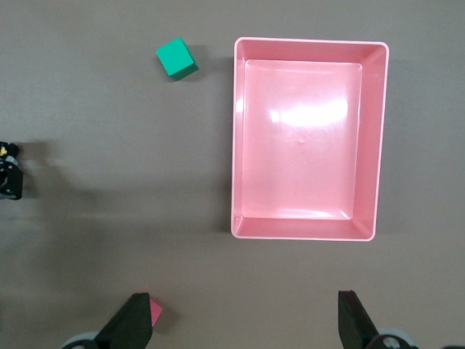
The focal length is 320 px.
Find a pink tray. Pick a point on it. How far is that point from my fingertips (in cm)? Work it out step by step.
Where the fingertips would meet: pixel (244, 296), depth ≈ 16.4 cm
Pink tray: pixel (239, 139), depth ≈ 57.7 cm
Ahead = object depth - fingertip depth = 57.7 - 16.4 = 41.3 cm
Right of the fingertips ≈ -3.7 cm
Down from the fingertips ≈ -13.4 cm
Straight-line distance = √(ahead² + right² + down²) = √(41.3² + (-3.7)² + (-13.4)²) = 43.6 cm
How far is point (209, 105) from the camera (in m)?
0.599
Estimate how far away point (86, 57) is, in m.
0.585
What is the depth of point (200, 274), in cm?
64.7
